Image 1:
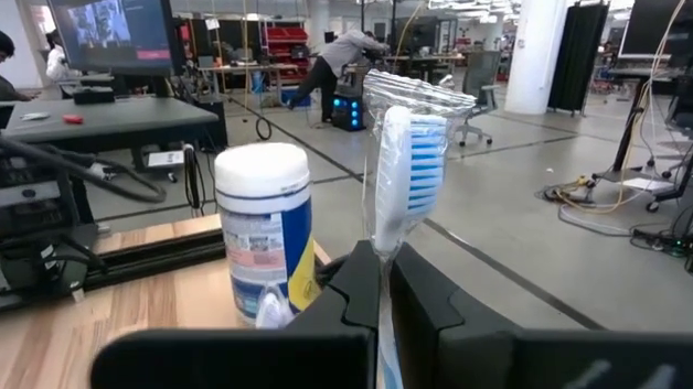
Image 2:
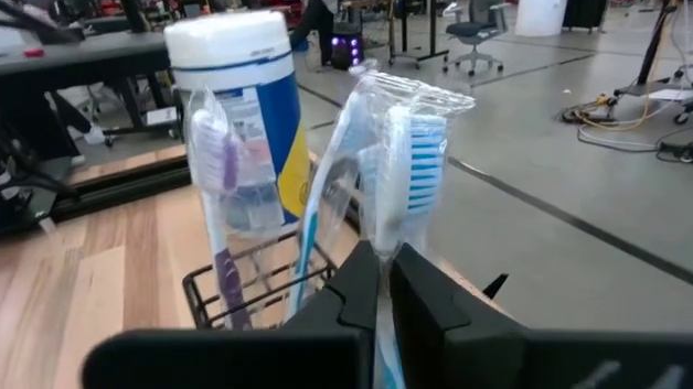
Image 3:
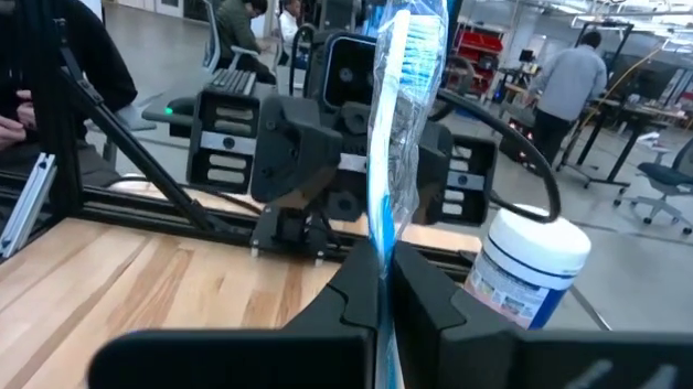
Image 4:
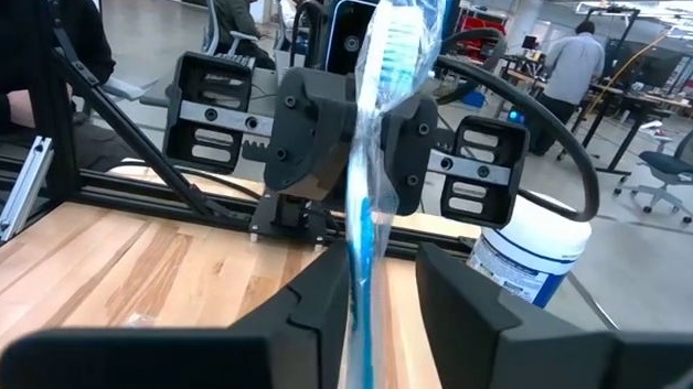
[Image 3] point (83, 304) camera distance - 0.4 m
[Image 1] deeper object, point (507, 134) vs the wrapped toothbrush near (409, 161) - Point (507, 134)
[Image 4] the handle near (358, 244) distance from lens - 0.1 m
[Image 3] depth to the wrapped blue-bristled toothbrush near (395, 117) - 0.1 m
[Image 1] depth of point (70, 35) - 1.1 m
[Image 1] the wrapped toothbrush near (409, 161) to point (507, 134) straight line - 5.4 m
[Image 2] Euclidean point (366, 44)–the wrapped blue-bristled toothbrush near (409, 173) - 5.6 m
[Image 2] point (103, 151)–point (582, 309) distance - 3.4 m
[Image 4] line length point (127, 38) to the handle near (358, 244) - 5.1 m
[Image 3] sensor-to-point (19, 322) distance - 0.4 m
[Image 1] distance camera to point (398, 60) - 4.9 m
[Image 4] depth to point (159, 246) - 0.5 m
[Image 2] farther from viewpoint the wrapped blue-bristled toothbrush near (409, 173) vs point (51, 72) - Point (51, 72)
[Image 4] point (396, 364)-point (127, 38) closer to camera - Point (396, 364)
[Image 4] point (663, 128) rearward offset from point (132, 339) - 4.3 m
